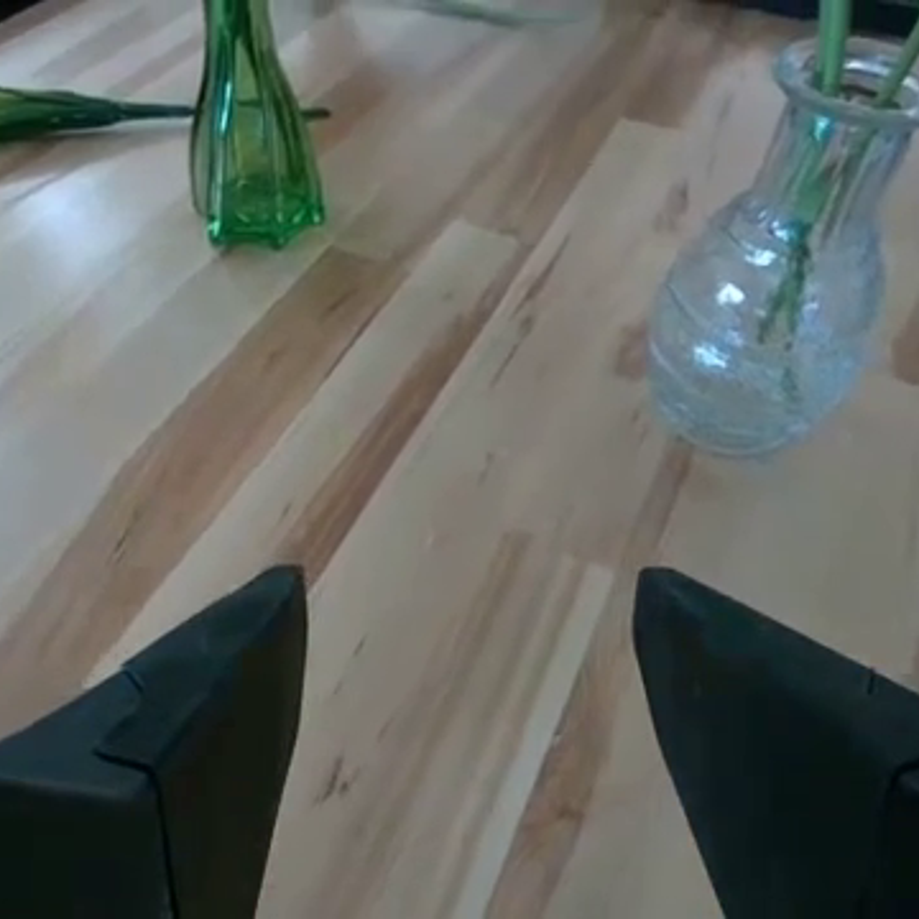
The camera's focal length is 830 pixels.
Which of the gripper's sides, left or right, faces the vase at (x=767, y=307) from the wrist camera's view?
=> right
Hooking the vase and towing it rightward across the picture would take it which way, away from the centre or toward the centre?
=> away from the centre
